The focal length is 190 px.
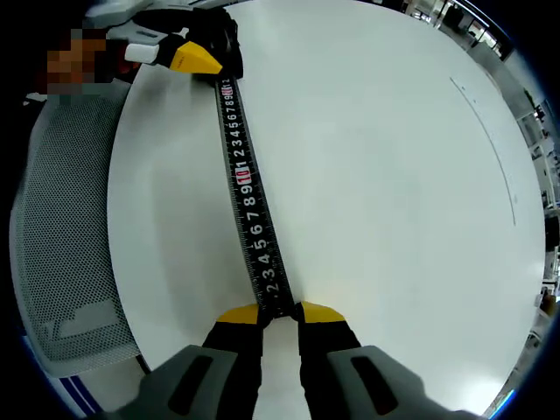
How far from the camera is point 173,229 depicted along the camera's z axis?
0.137 metres

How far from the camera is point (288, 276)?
0.128 metres

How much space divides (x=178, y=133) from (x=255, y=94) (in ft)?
0.278

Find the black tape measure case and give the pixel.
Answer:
(220, 42)

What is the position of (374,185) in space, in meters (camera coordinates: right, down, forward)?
(0.074, -0.025, 0.134)

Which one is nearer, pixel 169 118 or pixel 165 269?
pixel 165 269

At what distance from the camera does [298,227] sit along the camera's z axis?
0.434ft

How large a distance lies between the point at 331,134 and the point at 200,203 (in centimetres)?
12.2

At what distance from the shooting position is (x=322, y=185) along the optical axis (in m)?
0.136

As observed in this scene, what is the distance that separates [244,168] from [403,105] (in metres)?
0.185

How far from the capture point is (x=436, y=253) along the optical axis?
12.2 centimetres

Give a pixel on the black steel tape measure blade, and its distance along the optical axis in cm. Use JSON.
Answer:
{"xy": [247, 201], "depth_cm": 12.2}

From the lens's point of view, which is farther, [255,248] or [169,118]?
[169,118]

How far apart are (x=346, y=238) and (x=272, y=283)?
62 mm

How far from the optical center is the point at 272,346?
0.392 ft

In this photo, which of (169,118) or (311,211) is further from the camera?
(169,118)

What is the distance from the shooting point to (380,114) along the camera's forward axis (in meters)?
0.143

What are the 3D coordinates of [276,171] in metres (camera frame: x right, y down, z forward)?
(-0.004, -0.034, 0.139)

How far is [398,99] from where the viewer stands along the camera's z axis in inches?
5.74
